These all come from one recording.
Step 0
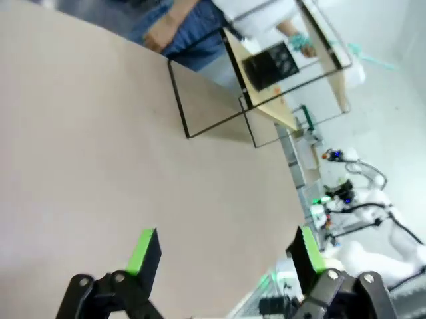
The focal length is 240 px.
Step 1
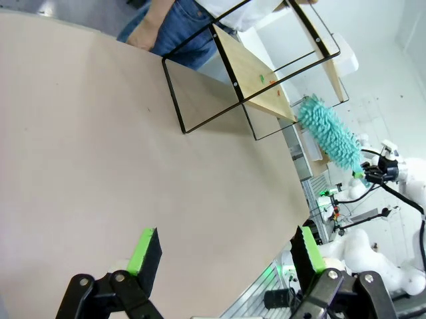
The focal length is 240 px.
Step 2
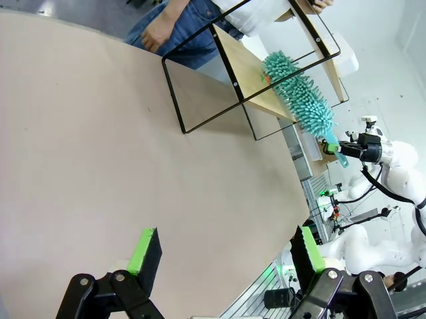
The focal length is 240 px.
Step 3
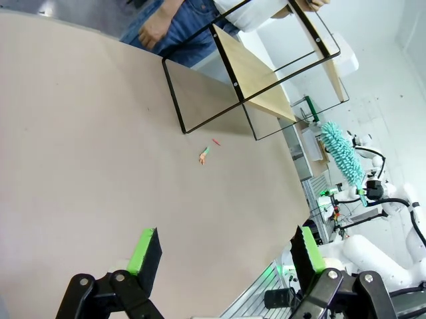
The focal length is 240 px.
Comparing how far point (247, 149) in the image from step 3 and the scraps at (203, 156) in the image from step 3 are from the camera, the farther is point (247, 149) in the image from step 3.
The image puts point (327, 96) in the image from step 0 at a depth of 292.0 cm.
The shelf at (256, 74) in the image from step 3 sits 56.0 cm from the camera.
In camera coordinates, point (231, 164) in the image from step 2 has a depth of 70.5 cm.
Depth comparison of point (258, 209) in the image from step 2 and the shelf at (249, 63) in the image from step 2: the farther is point (258, 209) in the image from step 2.
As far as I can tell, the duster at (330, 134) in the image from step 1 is 59.9 cm from the camera.
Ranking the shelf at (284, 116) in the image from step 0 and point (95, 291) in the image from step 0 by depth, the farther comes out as the shelf at (284, 116) in the image from step 0.
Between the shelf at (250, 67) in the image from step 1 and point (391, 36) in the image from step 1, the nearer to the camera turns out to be the shelf at (250, 67) in the image from step 1.
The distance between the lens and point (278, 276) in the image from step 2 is 100.4 cm.
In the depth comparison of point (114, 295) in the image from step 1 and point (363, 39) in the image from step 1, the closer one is point (114, 295) in the image from step 1.
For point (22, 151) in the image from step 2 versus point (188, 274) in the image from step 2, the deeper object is point (188, 274) in the image from step 2.
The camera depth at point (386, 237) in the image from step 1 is 286.6 cm.
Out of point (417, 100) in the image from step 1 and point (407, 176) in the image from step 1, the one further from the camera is point (417, 100) in the image from step 1.
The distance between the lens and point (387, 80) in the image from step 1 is 256.7 cm.
